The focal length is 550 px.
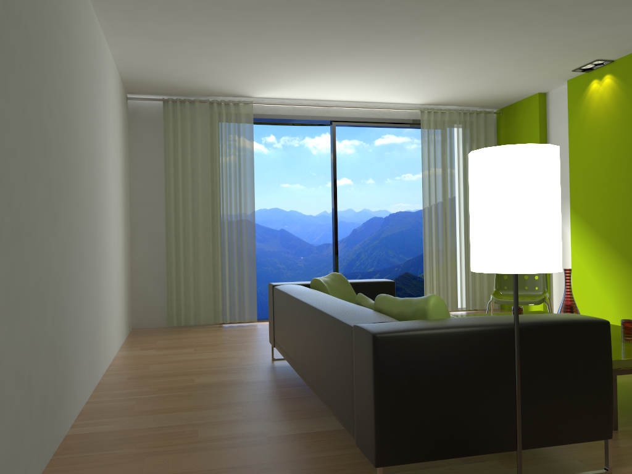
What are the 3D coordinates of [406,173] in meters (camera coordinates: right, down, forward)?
(2.13, -1.49, 12.91)

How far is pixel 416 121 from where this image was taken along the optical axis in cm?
700

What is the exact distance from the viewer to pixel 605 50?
497 cm

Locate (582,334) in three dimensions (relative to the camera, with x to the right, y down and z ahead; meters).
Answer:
(1.05, 0.38, 2.15)

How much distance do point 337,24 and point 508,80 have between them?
2506 mm

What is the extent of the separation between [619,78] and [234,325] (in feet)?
15.4

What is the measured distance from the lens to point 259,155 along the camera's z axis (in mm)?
12760

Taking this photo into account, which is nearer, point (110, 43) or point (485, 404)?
point (485, 404)

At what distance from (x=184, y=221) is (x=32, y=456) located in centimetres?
420

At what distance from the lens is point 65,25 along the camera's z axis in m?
2.93

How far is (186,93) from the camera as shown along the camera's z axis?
6.14m

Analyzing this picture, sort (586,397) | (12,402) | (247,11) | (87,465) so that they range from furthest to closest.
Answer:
(247,11), (87,465), (586,397), (12,402)

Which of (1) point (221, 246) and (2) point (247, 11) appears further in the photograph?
(1) point (221, 246)

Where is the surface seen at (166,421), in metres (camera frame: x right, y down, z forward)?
(-0.80, 0.99, 2.95)

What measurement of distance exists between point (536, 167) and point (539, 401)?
3.14ft

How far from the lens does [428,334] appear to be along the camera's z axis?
200 cm

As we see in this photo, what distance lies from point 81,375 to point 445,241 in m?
4.89

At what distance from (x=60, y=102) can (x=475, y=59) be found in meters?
3.81

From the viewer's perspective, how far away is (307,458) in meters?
2.41

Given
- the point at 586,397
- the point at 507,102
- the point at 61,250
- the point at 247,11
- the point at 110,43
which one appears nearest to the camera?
the point at 586,397

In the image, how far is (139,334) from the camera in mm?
5773

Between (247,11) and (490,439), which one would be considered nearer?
(490,439)

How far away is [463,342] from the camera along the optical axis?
2.03 metres
